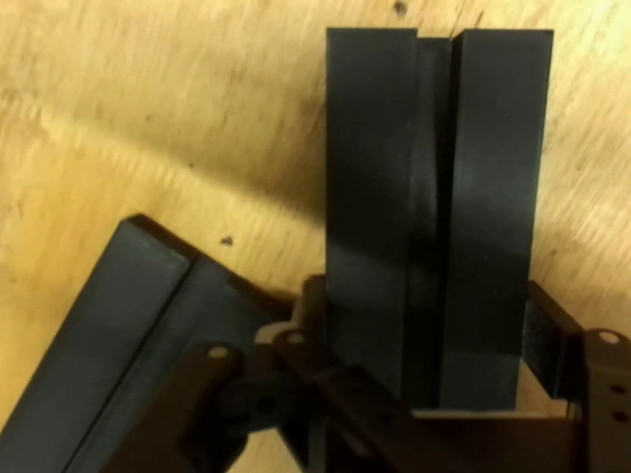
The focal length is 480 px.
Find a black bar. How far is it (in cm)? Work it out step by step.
Position in the image: (500, 58)
Endpoints: (451, 218), (533, 221)
Size in pixels = √((533 − 451)² + (221 − 218)²) = 82 px
Real size ≈ 2.5 cm
Depth = focal length × real size / size in pixels = 480 × 2.5 / 82 = 14.6 cm
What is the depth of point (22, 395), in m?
0.179
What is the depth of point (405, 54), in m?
0.132
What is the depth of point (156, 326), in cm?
16.5
